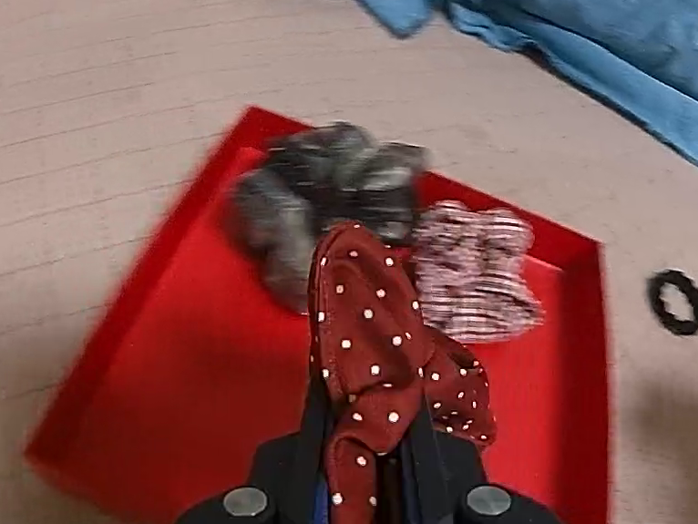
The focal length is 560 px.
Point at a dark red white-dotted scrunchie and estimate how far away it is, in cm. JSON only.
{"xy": [383, 357], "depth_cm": 10.8}
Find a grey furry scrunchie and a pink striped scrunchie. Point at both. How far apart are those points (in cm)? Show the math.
Grey furry scrunchie: pixel (319, 184), depth ≈ 27.9 cm
Pink striped scrunchie: pixel (478, 275), depth ≈ 29.1 cm
Difference in the image plane ≈ 9.5 cm
Depth difference = 29.1 - 27.9 = 1.2 cm
Total distance = √(difference in the image plane² + depth difference²) = √(9.5² + 1.2²) = 9.6 cm
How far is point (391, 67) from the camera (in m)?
0.46
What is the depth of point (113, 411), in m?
0.21
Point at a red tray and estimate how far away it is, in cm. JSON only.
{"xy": [155, 366], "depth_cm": 23.4}
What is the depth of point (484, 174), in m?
0.40
